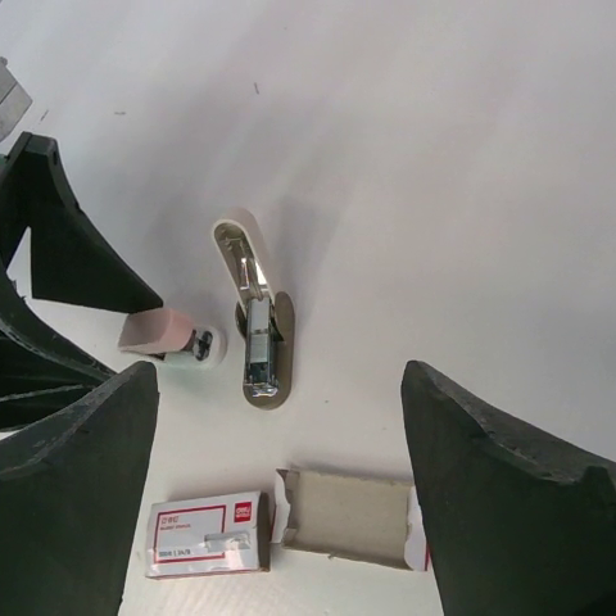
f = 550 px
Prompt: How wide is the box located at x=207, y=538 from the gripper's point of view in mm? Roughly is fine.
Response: 38 millimeters

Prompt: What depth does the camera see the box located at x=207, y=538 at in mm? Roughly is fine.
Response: 283 millimeters

